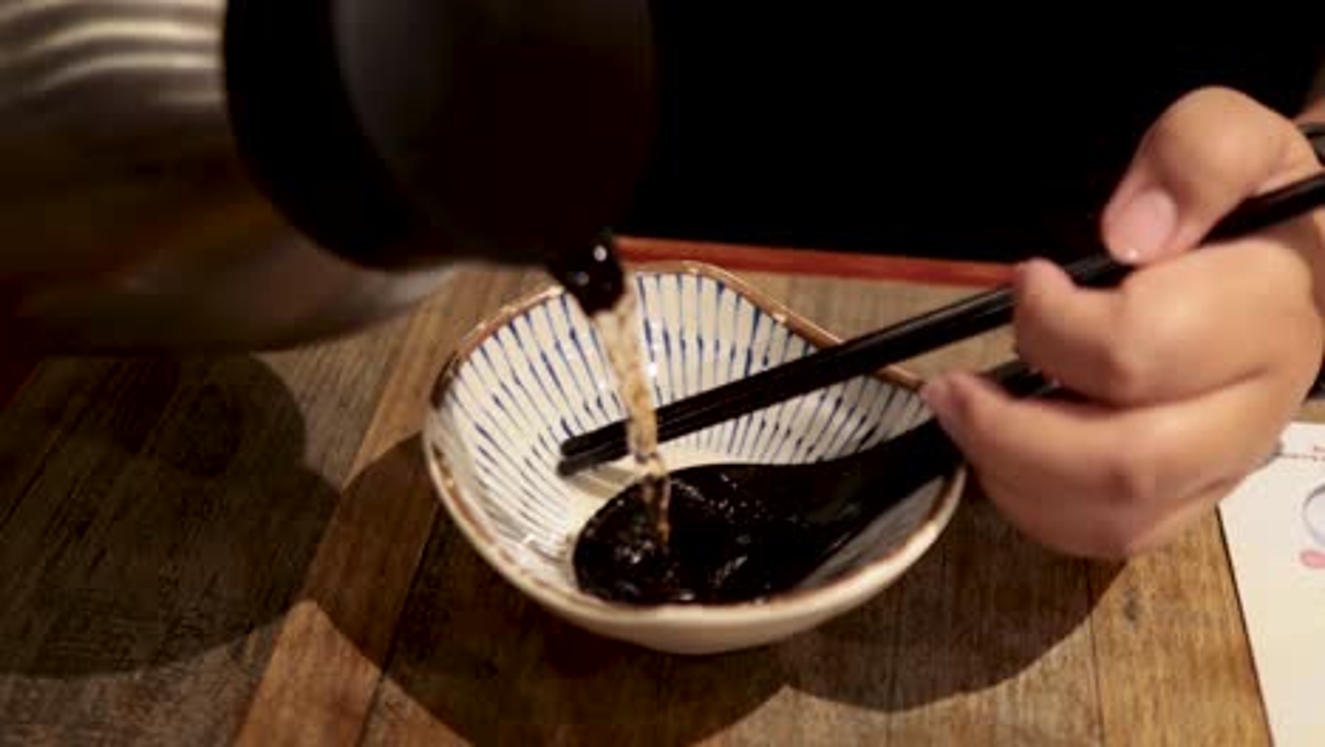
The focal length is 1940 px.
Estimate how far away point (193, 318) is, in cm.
41.0
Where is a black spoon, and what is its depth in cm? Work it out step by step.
Location: (760, 519)
Opposite edges: (578, 581), (1048, 389)
Apparent size = sqrt((1048 - 578)^2 + (581 - 389)^2) = 508 px
Actual size: about 11.9 cm
Distance from the camera = focal length * actual size / apparent size = 1940 * 11.9 / 508 = 45.4 cm
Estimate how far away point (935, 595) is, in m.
0.46
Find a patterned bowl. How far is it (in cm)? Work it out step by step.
Location: (578, 394)
Opposite edges: (431, 417), (958, 496)
Apparent size = sqrt((958 - 431)^2 + (496 - 417)^2) = 533 px
Actual size: about 13.1 cm
Distance from the camera = focal length * actual size / apparent size = 1940 * 13.1 / 533 = 47.7 cm
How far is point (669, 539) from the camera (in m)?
0.46
